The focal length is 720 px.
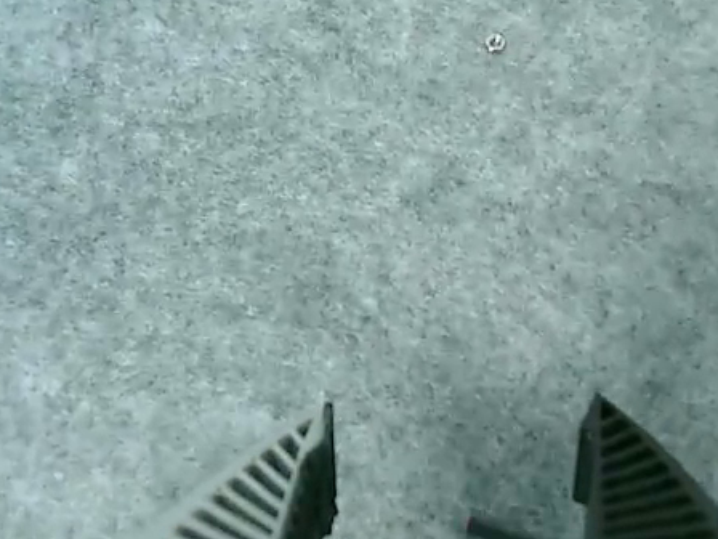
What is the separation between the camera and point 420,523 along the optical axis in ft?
0.566

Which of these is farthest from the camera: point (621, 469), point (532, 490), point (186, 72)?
point (186, 72)

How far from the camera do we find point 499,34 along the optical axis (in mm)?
200

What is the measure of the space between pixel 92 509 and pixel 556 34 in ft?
0.563

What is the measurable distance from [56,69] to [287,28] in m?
0.062

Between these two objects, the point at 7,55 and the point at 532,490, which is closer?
the point at 532,490

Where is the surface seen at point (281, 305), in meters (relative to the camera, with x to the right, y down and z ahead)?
(-0.020, 0.009, 0.185)

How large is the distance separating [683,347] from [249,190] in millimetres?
120

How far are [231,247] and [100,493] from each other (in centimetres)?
6.7

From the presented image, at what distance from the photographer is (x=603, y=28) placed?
201 millimetres

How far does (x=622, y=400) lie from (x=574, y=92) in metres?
0.084

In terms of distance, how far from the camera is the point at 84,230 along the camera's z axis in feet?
0.625

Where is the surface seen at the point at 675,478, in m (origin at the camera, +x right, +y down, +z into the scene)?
(0.043, 0.029, 0.095)

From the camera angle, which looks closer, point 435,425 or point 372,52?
point 435,425

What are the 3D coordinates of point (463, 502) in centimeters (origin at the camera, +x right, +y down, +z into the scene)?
(2.6, 5.7, 17.3)

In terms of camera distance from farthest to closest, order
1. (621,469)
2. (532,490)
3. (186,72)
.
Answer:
(186,72) → (532,490) → (621,469)

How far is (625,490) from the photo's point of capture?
3.71 inches

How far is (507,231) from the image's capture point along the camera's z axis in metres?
0.188

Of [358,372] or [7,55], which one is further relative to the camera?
[7,55]

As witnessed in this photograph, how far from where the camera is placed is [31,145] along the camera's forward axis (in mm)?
196

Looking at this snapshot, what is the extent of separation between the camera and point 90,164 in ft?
0.638

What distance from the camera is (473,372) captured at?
18.0 centimetres

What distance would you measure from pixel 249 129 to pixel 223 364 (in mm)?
62
